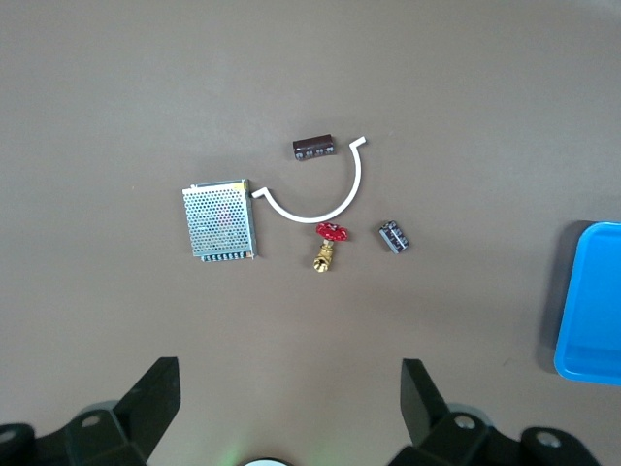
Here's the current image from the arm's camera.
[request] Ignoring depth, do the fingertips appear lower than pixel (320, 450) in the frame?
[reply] No.
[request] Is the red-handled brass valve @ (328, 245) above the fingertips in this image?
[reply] Yes.
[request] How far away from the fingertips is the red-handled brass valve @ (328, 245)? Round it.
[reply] The gap from the gripper tips to the red-handled brass valve @ (328, 245) is around 45 centimeters.
